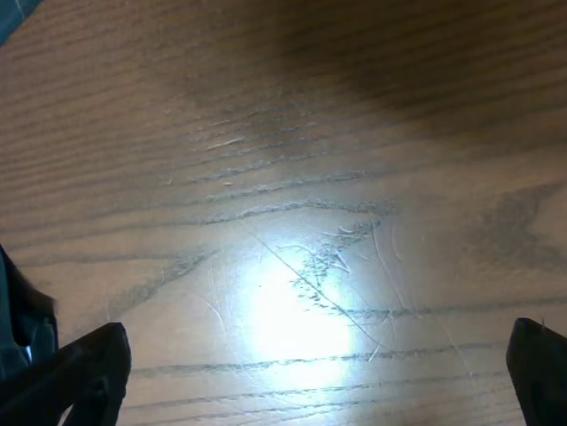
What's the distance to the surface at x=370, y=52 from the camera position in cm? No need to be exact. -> 15 cm
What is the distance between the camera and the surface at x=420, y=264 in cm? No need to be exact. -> 17 cm
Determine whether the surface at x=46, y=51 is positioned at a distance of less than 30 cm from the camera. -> Yes
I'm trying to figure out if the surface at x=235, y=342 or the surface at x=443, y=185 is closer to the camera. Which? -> The surface at x=443, y=185
